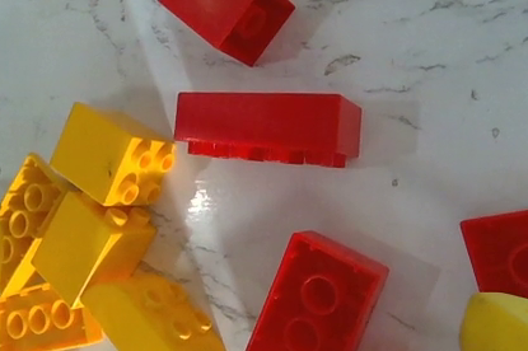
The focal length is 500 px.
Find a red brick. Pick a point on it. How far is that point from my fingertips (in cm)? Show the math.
Where the fingertips would meet: pixel (215, 316), depth: about 9.3 cm
Red brick: pixel (317, 312), depth: about 16.7 cm
Ahead = object depth - fingertip depth = 16.7 - 9.3 = 7.4 cm
Right of the fingertips: about 3.5 cm
Down from the fingertips: about 2.7 cm
Distance = sqrt(ahead^2 + right^2 + down^2) = sqrt(7.4^2 + 3.5^2 + 2.7^2) = 8.6 cm
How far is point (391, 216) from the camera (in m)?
0.180
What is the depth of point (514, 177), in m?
0.163
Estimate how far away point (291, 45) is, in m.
0.208
